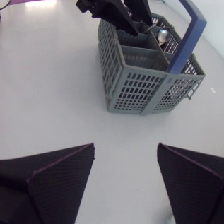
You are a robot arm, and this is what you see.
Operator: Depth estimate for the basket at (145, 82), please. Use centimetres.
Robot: Its depth is about 22.6 centimetres.
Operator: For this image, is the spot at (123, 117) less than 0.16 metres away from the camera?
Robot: No.
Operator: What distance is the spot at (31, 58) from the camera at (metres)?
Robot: Somewhere near 0.328 metres.
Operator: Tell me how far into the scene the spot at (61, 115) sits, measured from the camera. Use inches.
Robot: About 10.7 inches.
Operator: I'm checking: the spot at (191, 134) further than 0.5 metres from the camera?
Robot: No.
